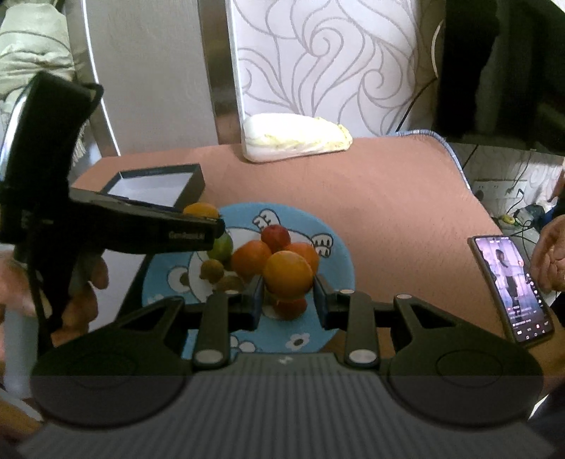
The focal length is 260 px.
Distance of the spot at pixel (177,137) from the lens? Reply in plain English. In this image, the depth of the spot at pixel (177,137) is roughly 554 mm.
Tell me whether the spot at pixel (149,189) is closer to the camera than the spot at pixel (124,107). Yes.
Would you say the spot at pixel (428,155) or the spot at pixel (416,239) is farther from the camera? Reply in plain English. Comparing how far the spot at pixel (428,155) and the spot at pixel (416,239) are from the camera, the farther is the spot at pixel (428,155).
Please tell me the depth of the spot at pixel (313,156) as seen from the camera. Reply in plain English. Relative to the camera, the spot at pixel (313,156) sits at a depth of 458 mm.
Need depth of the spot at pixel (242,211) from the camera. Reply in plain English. The spot at pixel (242,211) lies at roughly 311 mm from the camera.
